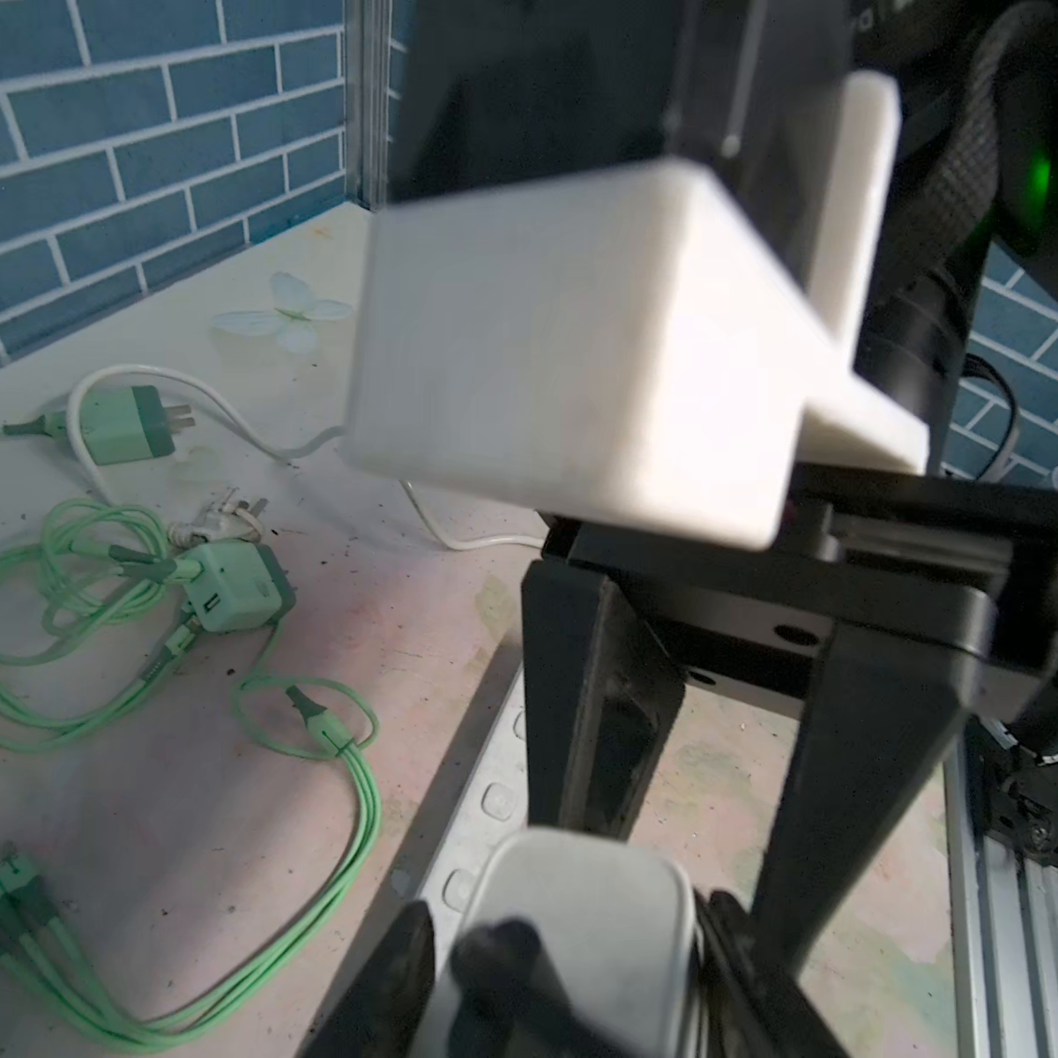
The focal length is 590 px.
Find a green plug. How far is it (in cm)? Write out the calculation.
Position in the image: (132, 424)
Edge pixels: (132, 386), (141, 459)
Size in the image = sqrt((141 - 132)^2 + (459 - 386)^2) = 74 px
True size ≈ 4.6 cm
Depth = focal length * true size / size in the image = 590 * 4.6 / 74 = 36.7 cm
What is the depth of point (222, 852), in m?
0.282
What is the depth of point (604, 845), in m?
0.081
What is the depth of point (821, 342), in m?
0.056
